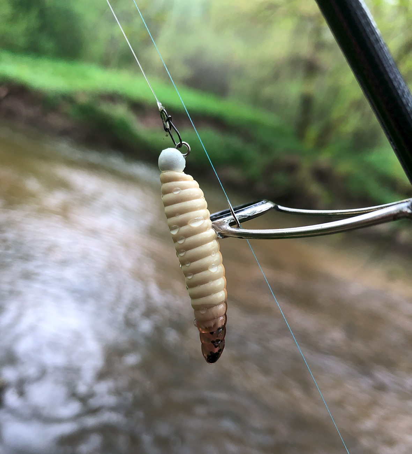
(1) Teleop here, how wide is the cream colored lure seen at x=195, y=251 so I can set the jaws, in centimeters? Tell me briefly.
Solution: About 0.8 cm, judging by the image.
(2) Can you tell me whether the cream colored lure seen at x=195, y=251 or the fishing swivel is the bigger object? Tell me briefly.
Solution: The cream colored lure.
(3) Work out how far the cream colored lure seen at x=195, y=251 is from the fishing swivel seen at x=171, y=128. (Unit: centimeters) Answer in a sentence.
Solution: The distance is about 2.8 cm.
